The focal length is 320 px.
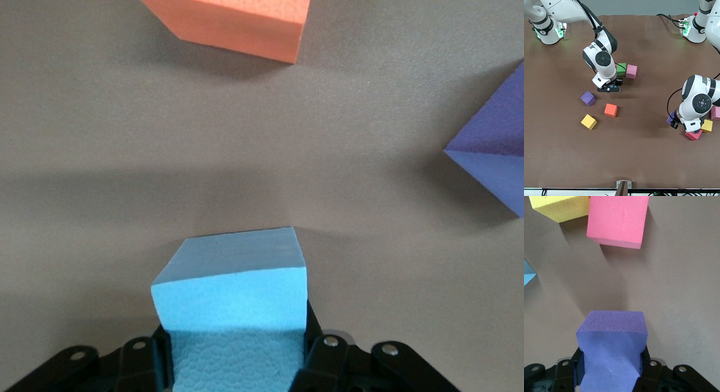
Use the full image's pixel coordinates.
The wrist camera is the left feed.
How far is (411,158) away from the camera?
16.9 centimetres

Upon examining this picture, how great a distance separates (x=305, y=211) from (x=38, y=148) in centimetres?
15.3

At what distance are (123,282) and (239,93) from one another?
13.0 cm

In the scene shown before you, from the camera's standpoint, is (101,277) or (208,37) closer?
(208,37)

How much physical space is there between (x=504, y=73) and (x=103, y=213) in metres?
0.227

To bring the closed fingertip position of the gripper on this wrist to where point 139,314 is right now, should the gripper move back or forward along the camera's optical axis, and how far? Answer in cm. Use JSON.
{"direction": "forward", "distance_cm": 2.9}

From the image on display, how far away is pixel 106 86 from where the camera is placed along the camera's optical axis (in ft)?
0.551

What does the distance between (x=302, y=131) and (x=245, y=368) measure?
115 mm

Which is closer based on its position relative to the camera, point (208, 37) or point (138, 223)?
point (208, 37)

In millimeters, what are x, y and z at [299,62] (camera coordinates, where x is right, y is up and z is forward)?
(18, 69, 162)

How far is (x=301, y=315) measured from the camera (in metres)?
0.121

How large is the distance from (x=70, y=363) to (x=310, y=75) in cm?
15.7

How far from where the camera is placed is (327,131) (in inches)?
6.61

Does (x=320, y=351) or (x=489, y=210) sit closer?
(x=320, y=351)

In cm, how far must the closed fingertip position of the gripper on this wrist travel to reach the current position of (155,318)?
6.4

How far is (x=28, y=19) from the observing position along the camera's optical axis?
0.535ft

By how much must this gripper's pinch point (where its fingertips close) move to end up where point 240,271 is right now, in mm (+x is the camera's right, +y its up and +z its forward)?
(2, 32, -46)

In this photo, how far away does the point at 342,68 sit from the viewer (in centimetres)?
16.2

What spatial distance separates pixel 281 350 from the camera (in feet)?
0.401

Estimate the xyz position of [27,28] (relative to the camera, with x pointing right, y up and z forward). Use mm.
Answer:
(-123, 88, 164)

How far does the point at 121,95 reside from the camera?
168 mm

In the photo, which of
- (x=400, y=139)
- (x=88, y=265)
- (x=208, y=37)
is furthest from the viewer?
(x=88, y=265)

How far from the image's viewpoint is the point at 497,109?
0.484 feet

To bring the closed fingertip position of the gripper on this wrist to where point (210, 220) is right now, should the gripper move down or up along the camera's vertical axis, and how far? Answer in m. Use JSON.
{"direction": "up", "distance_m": 0.046}

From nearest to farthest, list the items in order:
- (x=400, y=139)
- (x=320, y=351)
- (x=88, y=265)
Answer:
(x=320, y=351)
(x=400, y=139)
(x=88, y=265)

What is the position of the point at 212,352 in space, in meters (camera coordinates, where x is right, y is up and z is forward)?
(-0.020, -0.060, 0.122)

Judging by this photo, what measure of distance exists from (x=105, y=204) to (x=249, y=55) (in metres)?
0.115
